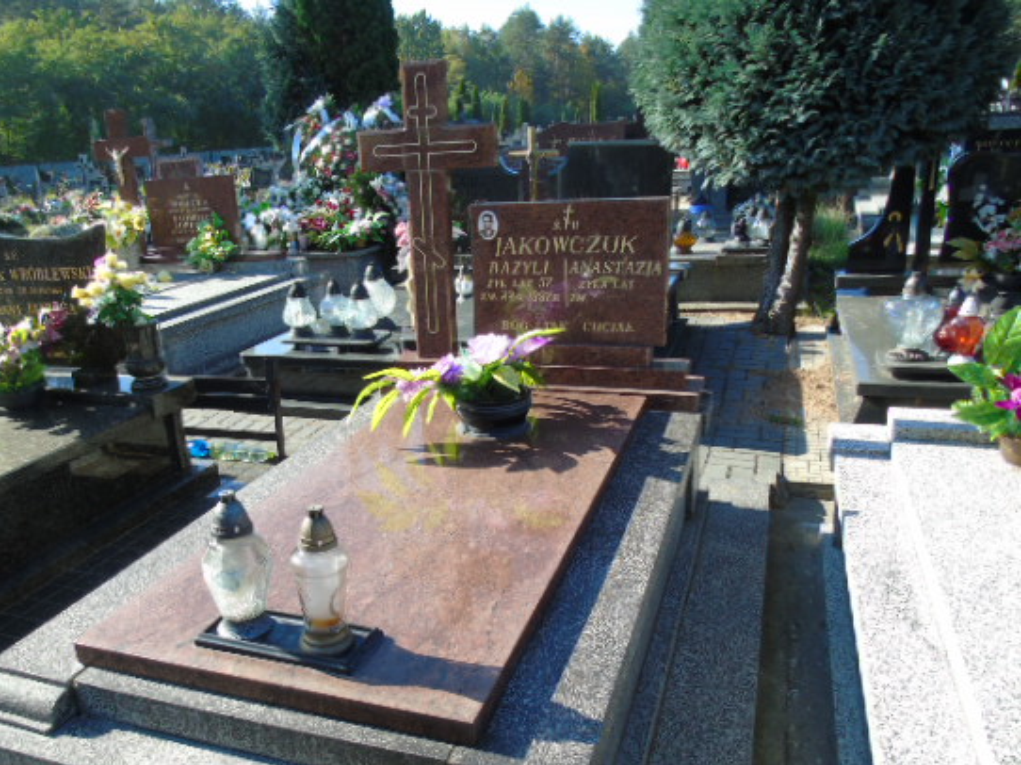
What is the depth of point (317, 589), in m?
1.609
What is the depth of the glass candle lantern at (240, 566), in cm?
164.3
